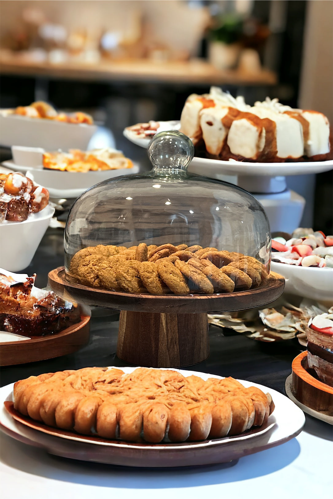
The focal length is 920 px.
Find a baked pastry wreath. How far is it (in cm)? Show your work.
Location: (141, 405)
Endpoints: (15, 397), (271, 411)
Span in pixels = √((271 - 15)² + (411 - 397)²) = 256 px
Real span ≈ 25.9 cm
Distance = focal length × real span / span in pixels = 920 × 25.9 / 256 = 93.1 cm
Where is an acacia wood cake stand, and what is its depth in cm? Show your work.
Location: (164, 319)
Endpoints: (52, 289), (272, 301)
Span in pixels = √((272 - 52)² + (301 - 289)²) = 220 px
Real span ≈ 27.4 cm
Distance = focal length × real span / span in pixels = 920 × 27.4 / 220 = 114.6 cm
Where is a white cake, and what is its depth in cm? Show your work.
Location: (255, 128)
Endpoints: (180, 118), (329, 142)
Span in pixels = √((329 - 180)² + (142 - 118)²) = 151 px
Real span ≈ 24.6 cm
Distance = focal length × real span / span in pixels = 920 × 24.6 / 151 = 149.9 cm
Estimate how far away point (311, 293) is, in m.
1.286
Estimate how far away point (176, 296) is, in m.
1.043
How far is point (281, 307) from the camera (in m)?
1.331
